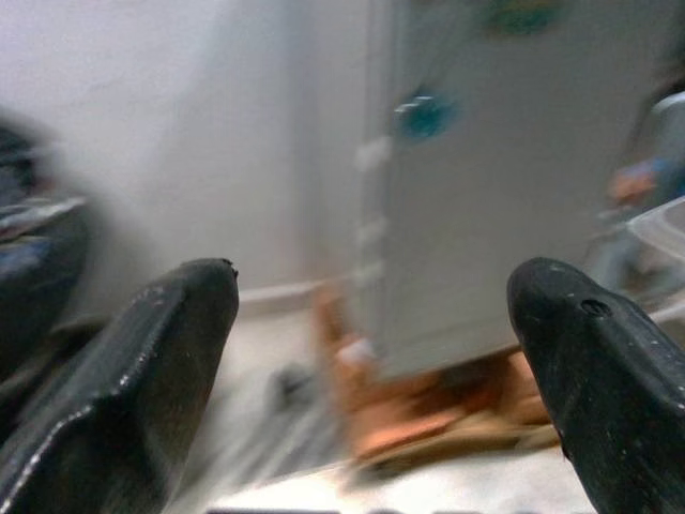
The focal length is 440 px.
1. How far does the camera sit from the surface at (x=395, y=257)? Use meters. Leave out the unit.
0.66
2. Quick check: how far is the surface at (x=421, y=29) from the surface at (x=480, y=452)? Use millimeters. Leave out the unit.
810
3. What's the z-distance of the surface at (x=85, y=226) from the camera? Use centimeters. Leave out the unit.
80
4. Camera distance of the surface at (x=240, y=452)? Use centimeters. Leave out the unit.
89
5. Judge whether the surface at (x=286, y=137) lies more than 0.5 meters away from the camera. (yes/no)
yes
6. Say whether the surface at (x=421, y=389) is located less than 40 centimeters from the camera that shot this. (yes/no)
no
